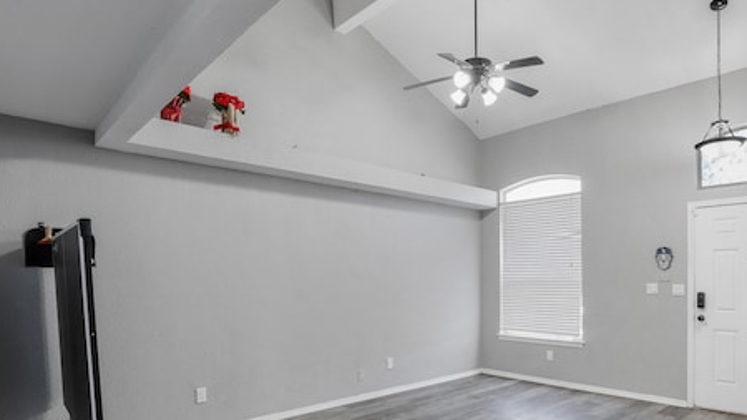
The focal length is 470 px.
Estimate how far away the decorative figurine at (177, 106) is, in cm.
377.9
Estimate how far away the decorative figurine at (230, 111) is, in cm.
412.1
